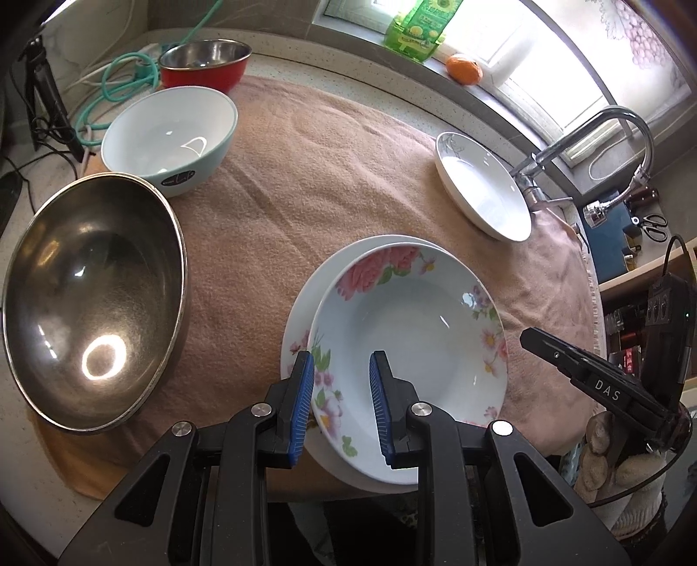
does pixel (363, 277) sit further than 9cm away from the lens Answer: yes
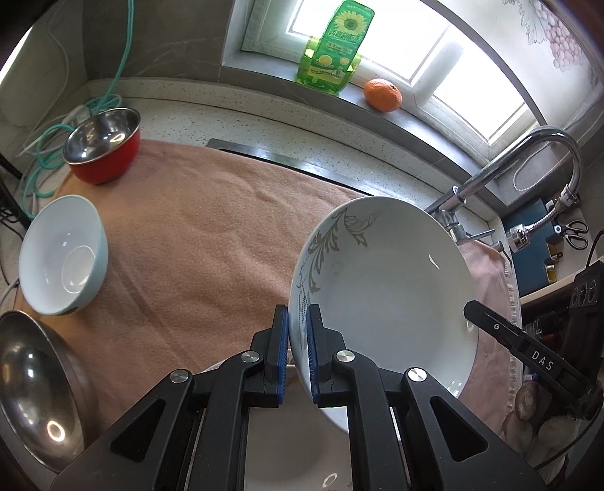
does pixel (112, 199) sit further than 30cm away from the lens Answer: no
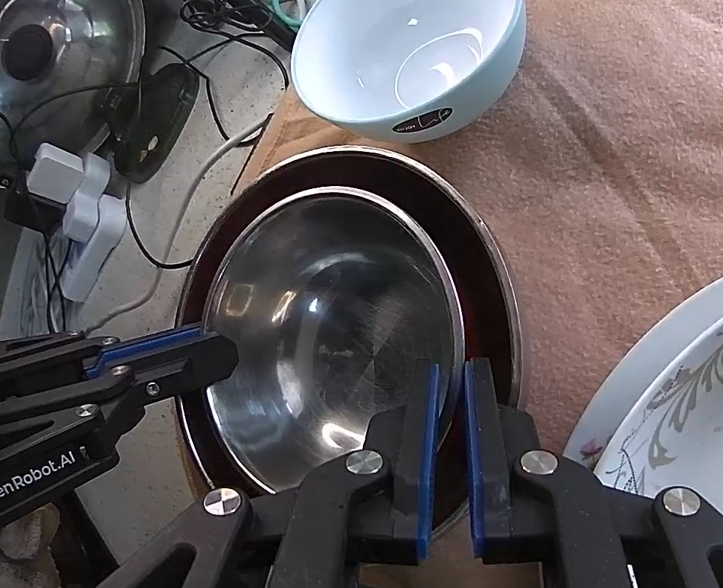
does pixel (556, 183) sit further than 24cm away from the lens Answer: no
